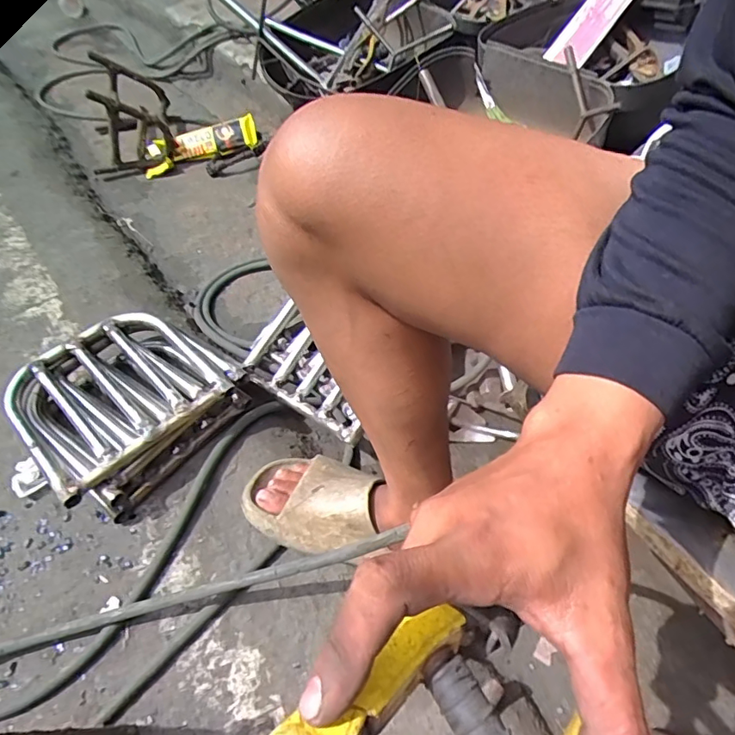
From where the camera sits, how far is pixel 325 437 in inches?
32.66

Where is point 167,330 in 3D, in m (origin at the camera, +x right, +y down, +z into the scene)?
(-0.312, -0.058, 0.815)

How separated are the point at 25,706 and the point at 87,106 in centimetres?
154.9

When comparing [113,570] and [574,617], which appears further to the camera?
[113,570]

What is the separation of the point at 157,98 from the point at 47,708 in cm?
143.7

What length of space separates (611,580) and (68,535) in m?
0.687

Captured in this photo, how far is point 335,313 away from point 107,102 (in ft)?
3.906

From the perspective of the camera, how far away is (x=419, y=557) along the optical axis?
18.7 cm

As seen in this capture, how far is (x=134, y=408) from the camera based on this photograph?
0.707 m

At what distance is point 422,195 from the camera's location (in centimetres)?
31.0

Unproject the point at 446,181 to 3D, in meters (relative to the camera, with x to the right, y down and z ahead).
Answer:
(0.047, -0.111, 0.312)

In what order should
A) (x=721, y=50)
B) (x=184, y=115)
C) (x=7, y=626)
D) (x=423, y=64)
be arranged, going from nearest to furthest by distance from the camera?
(x=721, y=50), (x=7, y=626), (x=423, y=64), (x=184, y=115)

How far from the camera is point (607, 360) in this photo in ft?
0.850

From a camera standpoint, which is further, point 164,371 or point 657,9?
point 657,9

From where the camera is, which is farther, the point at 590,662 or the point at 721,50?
the point at 721,50

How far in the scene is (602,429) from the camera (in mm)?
245

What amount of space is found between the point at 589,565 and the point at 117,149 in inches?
59.56

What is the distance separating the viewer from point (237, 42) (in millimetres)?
1418

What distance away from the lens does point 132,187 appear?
1302mm

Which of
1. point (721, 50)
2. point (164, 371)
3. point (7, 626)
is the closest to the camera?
point (721, 50)

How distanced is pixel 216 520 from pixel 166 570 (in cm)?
8.1

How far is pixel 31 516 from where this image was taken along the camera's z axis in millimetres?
694

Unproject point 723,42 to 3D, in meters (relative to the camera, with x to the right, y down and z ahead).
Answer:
(0.186, -0.170, 0.273)
